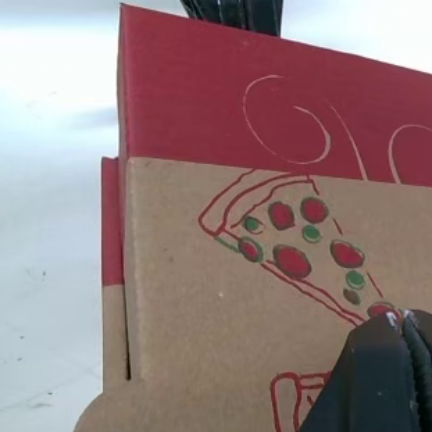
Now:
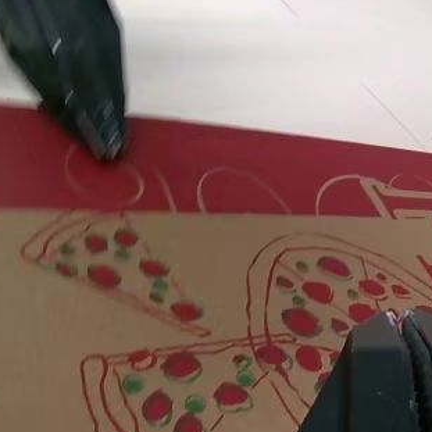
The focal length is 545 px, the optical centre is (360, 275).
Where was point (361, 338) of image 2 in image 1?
on the gripper
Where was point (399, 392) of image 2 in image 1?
on the gripper
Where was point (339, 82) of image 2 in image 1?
out of view
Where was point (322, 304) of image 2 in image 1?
out of view
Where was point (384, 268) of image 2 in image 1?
out of view
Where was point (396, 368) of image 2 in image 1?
on the gripper
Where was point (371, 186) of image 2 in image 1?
out of view
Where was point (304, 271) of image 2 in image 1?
out of view
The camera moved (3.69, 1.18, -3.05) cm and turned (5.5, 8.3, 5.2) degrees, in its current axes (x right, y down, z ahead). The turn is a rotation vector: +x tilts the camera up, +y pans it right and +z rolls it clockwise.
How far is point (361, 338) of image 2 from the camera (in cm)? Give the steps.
Same point in image 1: it moves with the camera, so can't triangulate
Depth by eye ≈ 8.0 cm
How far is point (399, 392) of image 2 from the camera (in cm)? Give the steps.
Same point in image 1: it moves with the camera, so can't triangulate
Depth by eye ≈ 6.8 cm
